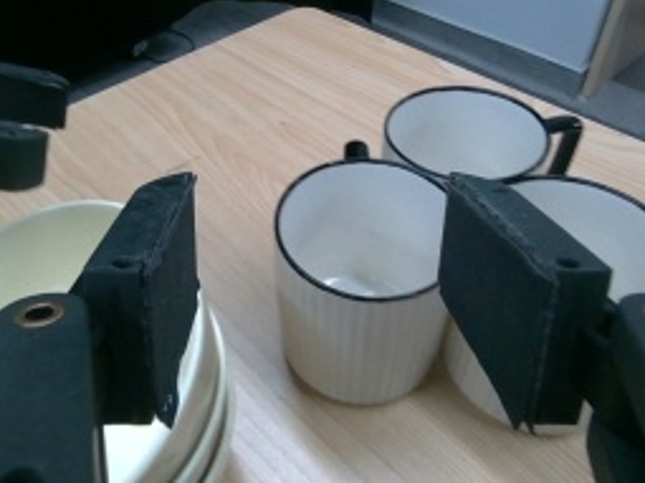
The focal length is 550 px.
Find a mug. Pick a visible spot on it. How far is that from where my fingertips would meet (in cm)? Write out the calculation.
Where the fingertips would meet: at (317, 211), depth ≈ 11.2 cm
Mug: at (360, 211), depth ≈ 28.9 cm
Ahead = object depth - fingertip depth = 28.9 - 11.2 = 17.7 cm
Right of the fingertips ≈ 3.7 cm
Down from the fingertips ≈ 1.0 cm
Straight-line distance = √(ahead² + right² + down²) = √(17.7² + 3.7² + 1.0²) = 18.1 cm
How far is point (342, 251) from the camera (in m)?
0.30
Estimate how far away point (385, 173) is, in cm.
27.8
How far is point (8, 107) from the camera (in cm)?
23.2
